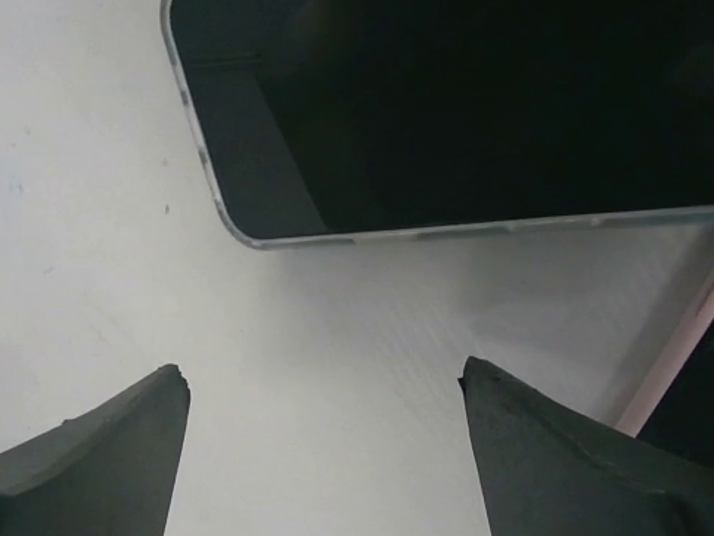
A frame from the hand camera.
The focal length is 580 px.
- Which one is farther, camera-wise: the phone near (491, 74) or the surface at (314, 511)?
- Looks like the surface at (314, 511).
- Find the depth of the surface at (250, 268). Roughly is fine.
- Looks like 188 mm.
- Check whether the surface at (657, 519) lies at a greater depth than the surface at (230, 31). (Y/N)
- N.
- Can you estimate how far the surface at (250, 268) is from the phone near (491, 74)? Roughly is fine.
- About 101 mm.
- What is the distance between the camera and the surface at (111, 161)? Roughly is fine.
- 197 mm or so.
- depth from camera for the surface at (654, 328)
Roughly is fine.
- It's roughly 138 mm from the lens.
